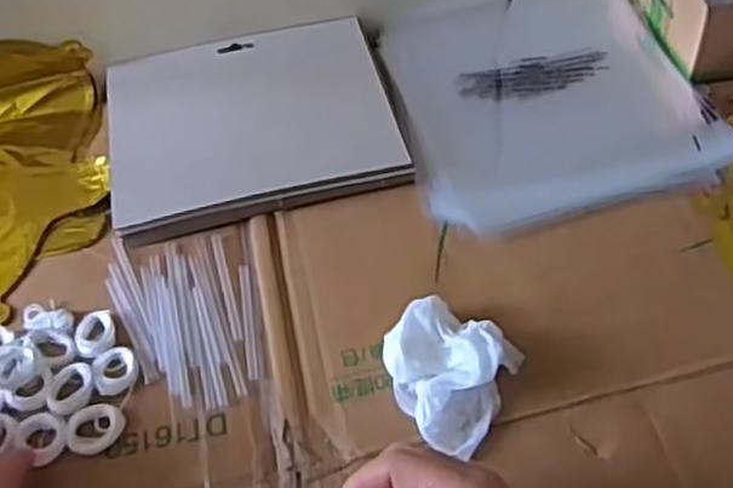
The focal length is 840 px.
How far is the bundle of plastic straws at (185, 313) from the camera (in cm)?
49.6
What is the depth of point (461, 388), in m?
0.439
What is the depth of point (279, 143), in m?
0.578
